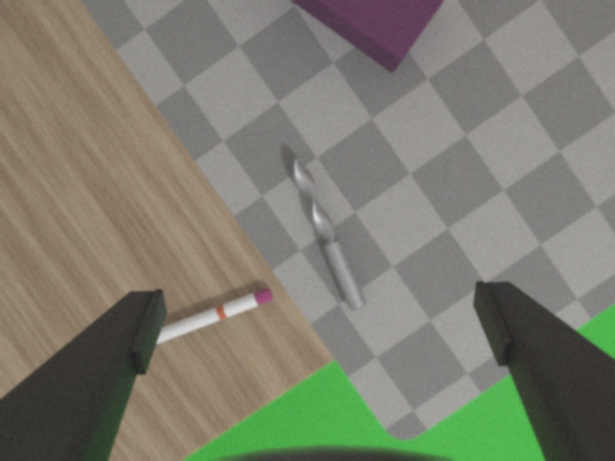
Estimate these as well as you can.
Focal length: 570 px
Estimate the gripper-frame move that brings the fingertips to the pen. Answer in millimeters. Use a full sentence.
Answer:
To bring the fingertips to the pen, the gripper must move 65 millimeters to the left, 168 millimeters down and 208 millimeters forward.
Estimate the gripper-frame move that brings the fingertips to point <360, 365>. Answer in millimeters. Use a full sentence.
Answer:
To bring the fingertips to point <360, 365>, the gripper must move 34 millimeters to the right, 205 millimeters down and 198 millimeters forward.
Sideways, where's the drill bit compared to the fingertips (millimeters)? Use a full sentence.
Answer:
The horizontal offset in the image from the tool tip to the drill bit is 11 millimeters to the right.
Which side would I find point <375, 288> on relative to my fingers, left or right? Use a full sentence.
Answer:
With respect to the fingers, point <375, 288> is located on the right.
